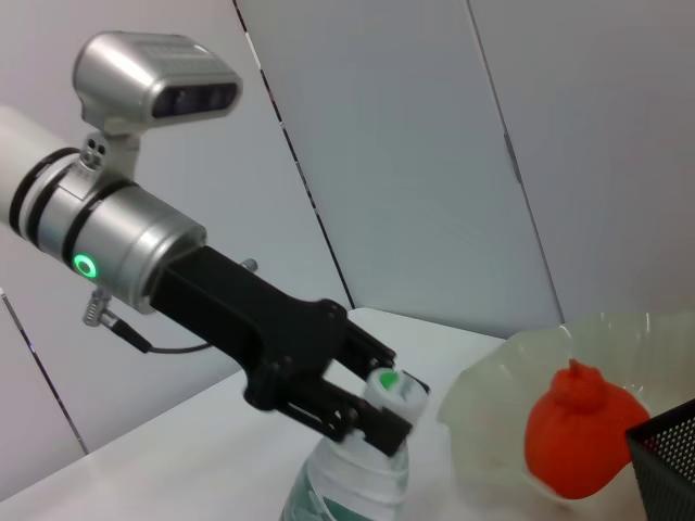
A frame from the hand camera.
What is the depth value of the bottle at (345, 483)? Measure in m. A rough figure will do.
Somewhere near 0.36 metres.
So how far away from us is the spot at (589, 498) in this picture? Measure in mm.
Close to 357 millimetres.
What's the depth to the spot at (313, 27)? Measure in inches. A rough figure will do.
Approximately 29 inches.
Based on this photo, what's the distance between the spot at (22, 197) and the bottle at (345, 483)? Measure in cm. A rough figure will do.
About 23 centimetres, straight-line.
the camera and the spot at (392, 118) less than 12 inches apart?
No
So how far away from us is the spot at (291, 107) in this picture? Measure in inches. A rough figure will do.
It's roughly 35 inches from the lens.
